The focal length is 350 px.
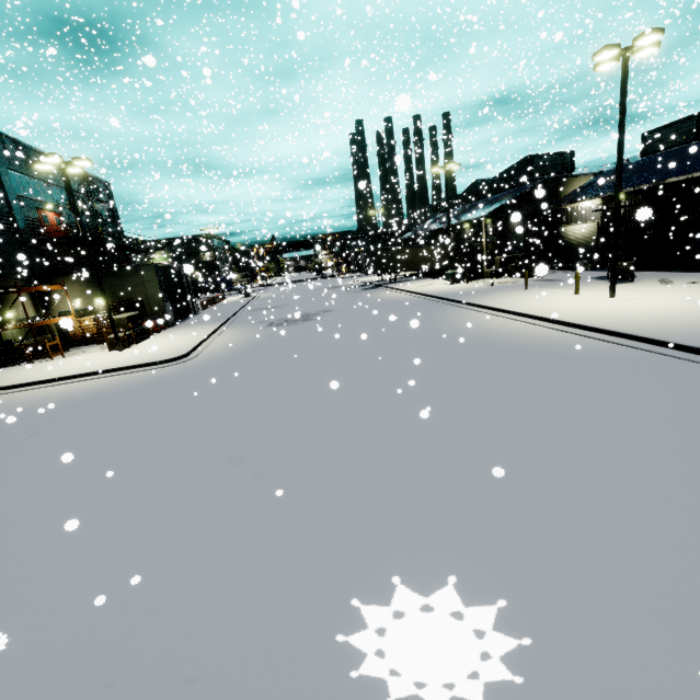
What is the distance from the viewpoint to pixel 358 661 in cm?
323

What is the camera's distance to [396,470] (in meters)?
5.98

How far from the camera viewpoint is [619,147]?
14.7 m

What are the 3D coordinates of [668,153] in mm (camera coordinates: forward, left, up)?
(26082, -23703, 14575)

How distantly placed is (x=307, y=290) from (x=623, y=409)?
45.6m

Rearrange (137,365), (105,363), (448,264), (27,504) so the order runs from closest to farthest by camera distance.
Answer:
(27,504)
(137,365)
(105,363)
(448,264)

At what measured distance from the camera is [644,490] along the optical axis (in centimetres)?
481

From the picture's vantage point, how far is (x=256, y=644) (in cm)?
350

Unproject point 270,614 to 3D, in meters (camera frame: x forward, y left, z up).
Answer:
(3.79, 0.87, -2.86)

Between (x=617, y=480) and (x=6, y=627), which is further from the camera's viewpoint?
(x=617, y=480)

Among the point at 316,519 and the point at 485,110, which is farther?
the point at 485,110

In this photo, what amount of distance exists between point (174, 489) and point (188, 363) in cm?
1065

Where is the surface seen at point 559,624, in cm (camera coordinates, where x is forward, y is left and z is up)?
(330, -197, -259)

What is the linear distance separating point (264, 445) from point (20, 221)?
29.5m

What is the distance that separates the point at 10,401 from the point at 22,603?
13063 millimetres

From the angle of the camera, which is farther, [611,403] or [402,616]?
[611,403]

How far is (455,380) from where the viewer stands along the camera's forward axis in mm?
9612

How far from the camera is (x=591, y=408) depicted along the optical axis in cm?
719

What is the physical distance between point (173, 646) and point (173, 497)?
9.38 ft

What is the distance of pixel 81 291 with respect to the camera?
26.1 metres

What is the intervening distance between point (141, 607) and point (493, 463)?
17.1ft

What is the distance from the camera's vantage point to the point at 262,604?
12.8ft

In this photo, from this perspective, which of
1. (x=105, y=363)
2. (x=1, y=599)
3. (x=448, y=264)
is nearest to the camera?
(x=1, y=599)
